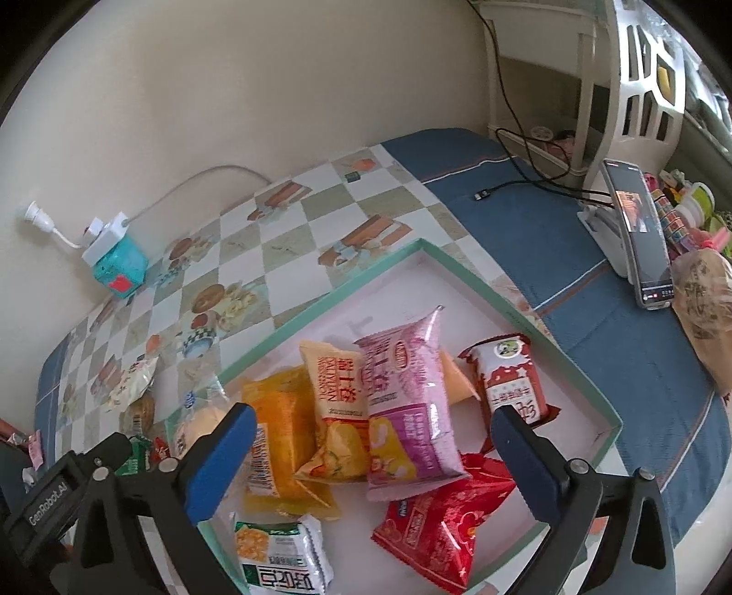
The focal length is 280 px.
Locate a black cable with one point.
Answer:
(529, 181)

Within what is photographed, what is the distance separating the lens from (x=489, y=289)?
8.02 inches

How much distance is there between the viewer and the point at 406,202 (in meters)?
0.32

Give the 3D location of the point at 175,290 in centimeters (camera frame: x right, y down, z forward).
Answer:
(-27.8, -4.6, 32.9)

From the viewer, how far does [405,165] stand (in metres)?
0.36

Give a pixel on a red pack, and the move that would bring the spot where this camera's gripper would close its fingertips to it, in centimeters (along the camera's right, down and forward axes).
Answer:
(439, 527), offset (3.6, 7.3, -1.1)

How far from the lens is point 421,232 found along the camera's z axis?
285 mm

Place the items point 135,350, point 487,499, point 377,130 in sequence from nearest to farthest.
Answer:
point 487,499 → point 135,350 → point 377,130

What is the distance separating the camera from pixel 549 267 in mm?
235

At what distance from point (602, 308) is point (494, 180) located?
0.720 feet

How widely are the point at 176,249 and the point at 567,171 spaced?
641 mm

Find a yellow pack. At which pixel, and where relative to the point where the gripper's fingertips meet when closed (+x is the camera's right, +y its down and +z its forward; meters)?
[279, 440], offset (-0.058, 0.037, 0.031)

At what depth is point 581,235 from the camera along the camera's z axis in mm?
248

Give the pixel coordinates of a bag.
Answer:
(705, 298)

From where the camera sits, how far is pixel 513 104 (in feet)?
1.24

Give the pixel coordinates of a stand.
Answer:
(605, 224)

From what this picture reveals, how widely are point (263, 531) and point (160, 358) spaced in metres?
0.25

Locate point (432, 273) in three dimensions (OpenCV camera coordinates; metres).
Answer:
(0.056, -0.044, 0.250)

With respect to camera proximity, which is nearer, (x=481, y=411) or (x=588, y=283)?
(x=481, y=411)

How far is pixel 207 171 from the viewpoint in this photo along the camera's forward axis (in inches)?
13.75

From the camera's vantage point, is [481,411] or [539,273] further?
[539,273]

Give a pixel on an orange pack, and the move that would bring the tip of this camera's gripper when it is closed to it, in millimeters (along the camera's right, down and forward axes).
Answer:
(339, 412), offset (-20, 17, 32)

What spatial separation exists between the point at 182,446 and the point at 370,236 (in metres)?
0.27
